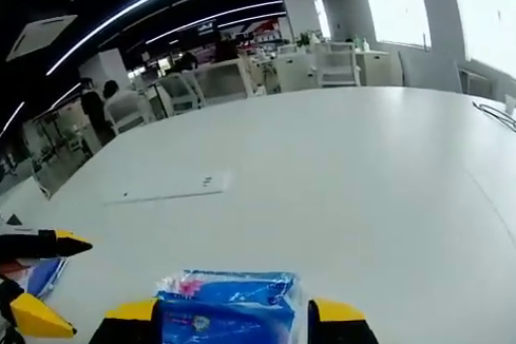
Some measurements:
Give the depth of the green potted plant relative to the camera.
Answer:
2.447 m or so.
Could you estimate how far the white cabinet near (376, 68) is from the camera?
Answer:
Estimated at 1.998 m.
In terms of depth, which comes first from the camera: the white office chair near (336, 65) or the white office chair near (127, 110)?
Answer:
It looks like the white office chair near (336, 65) is nearer.
